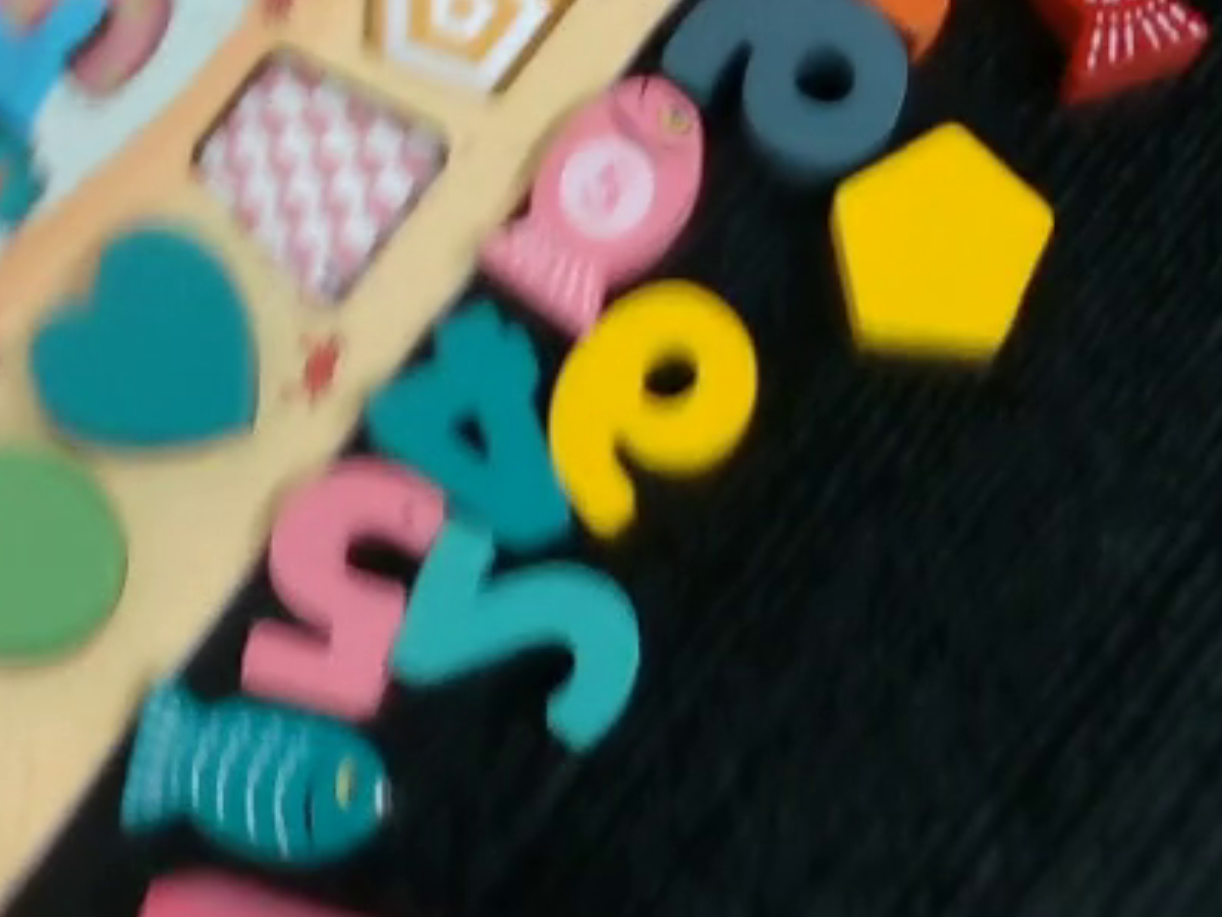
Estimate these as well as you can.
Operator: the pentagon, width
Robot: Close to 3 cm.
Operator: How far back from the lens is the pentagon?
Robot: 29 cm.
